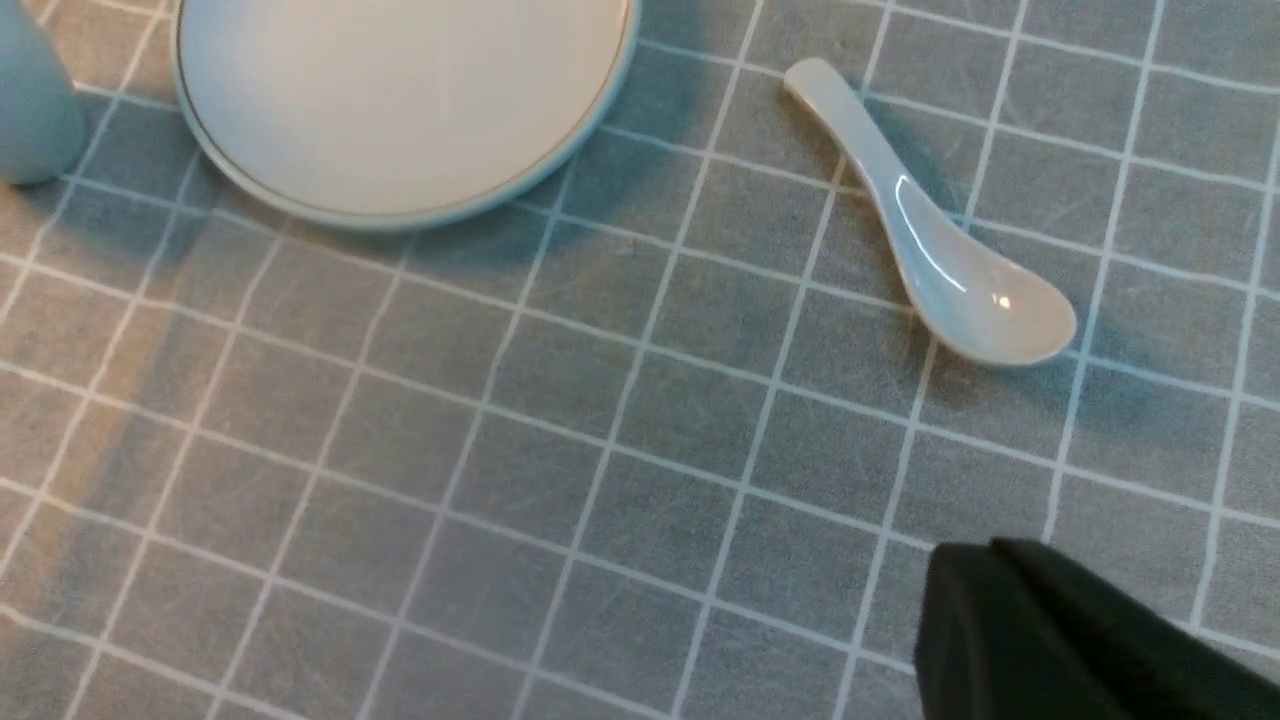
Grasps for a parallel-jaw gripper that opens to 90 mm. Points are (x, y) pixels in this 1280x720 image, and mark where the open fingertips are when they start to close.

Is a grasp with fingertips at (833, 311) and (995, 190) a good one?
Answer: Yes

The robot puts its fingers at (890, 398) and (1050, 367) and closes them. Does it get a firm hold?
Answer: No

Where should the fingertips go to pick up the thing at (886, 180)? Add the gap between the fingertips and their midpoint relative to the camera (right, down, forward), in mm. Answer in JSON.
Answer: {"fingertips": [[848, 256], [947, 188]], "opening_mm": 44, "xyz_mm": [86, -56, 327]}

